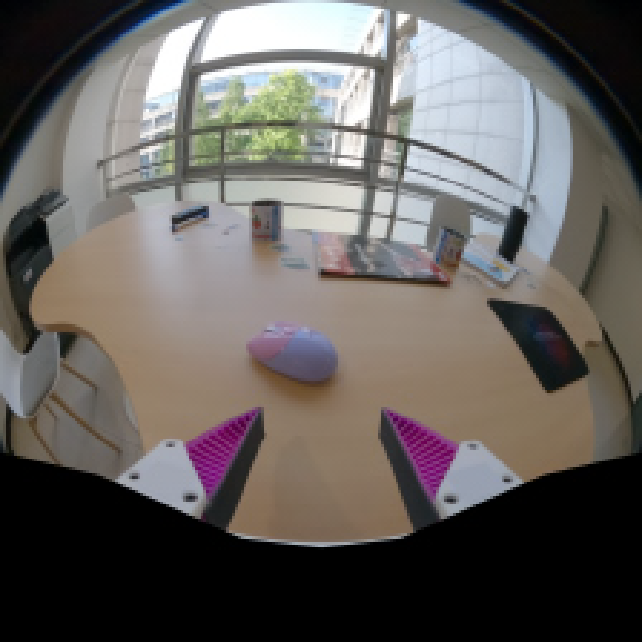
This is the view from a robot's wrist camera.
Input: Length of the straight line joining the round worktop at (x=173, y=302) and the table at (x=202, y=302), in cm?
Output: 5.1 cm
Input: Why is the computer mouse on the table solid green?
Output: The mouse isn't green; it is pink and lavender.
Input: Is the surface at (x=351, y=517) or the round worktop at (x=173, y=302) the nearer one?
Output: The surface at (x=351, y=517)
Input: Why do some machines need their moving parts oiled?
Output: Oil reduces friction, so the parts move smoothly and wear out more slowly.
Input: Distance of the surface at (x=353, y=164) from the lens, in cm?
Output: 158.4 cm
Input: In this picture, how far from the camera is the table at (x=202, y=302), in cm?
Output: 34.9 cm
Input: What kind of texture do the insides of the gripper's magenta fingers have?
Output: They have a ribbed texture made of thin parallel ridges.
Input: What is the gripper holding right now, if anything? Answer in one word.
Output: Nothing
